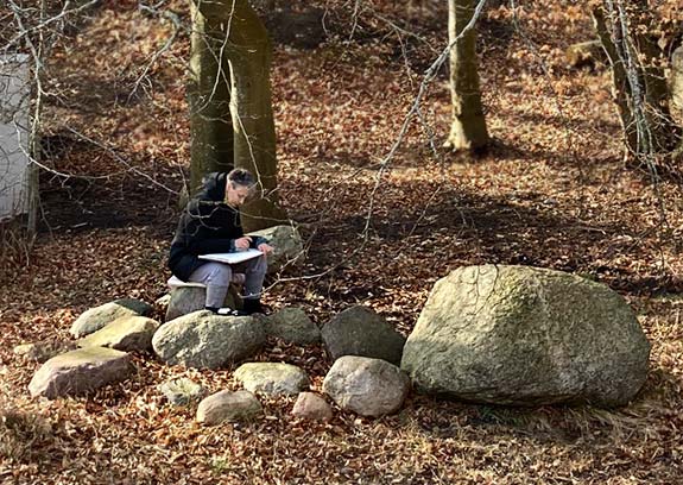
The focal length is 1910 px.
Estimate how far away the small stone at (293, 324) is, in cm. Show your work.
Edges: (266, 327), (318, 327)
True size ≈ 36.7 cm
Apparent size = 318 - 266 = 52 px
Depth = focal length · true size / apparent size = 1910 · 36.7 / 52 = 1348.0 cm
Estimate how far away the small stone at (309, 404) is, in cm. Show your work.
Edges: (291, 412), (332, 412)
True size ≈ 24.5 cm
Apparent size = 332 - 291 = 41 px
Depth = focal length · true size / apparent size = 1910 · 24.5 / 41 = 1141.3 cm
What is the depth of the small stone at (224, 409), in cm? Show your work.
Edges: (195, 413), (260, 402)
True size ≈ 38.3 cm
Apparent size = √((260 - 195)² + (413 - 402)²) = 66 px
Depth = focal length · true size / apparent size = 1910 · 38.3 / 66 = 1108.4 cm
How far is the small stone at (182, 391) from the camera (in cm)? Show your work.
Edges: (162, 394), (204, 387)
True size ≈ 25.9 cm
Apparent size = √((204 - 162)² + (394 - 387)²) = 43 px
Depth = focal length · true size / apparent size = 1910 · 25.9 / 43 = 1150.4 cm
